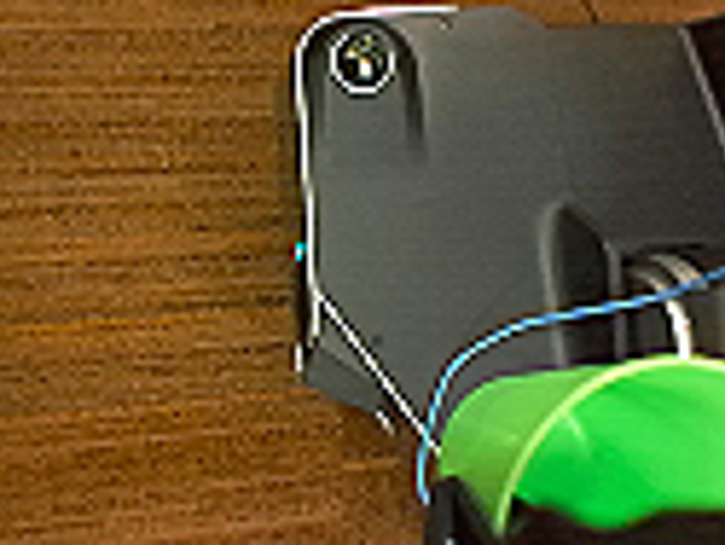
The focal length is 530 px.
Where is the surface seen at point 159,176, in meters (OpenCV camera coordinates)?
(-0.268, -0.127, 0.700)

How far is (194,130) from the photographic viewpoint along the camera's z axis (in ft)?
2.390

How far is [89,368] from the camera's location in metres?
0.672

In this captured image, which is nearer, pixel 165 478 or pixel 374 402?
pixel 374 402

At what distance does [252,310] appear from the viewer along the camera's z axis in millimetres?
718

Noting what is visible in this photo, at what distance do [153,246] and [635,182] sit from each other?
578 millimetres

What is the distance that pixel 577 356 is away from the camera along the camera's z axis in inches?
15.82

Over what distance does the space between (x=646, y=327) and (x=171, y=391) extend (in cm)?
57.3

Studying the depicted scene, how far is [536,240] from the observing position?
430 mm

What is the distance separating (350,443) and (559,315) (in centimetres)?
41.2

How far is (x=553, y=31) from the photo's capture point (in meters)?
0.522

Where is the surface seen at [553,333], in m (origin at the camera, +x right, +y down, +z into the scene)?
(0.150, 0.048, 0.409)

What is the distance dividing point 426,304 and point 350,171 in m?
0.125

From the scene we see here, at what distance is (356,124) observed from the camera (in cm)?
44.1

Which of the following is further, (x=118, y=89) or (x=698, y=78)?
(x=118, y=89)

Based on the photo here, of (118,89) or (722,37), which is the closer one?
(722,37)

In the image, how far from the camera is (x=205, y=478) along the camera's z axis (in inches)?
27.38

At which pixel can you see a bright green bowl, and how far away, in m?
[646, 449], 0.163 m
